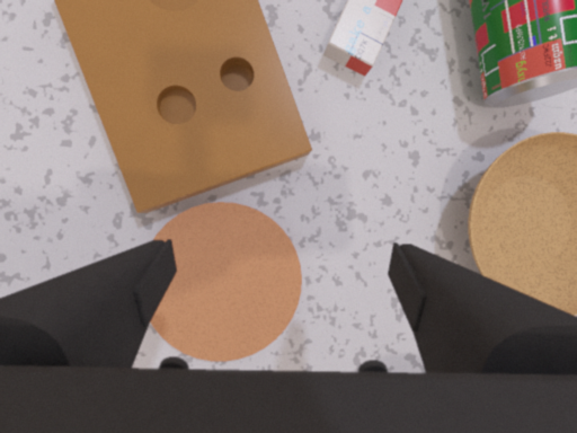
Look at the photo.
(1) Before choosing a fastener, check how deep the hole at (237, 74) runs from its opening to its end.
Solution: 1 centimetre
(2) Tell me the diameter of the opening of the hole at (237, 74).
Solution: 2 centimetres
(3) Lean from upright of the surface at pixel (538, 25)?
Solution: 54 deg
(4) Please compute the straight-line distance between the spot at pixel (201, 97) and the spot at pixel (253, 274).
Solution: 11 centimetres
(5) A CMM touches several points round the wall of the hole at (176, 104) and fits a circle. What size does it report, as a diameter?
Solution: 2 centimetres
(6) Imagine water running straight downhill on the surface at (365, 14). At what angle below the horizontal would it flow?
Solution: 0 deg
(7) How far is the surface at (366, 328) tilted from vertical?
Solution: 90 deg
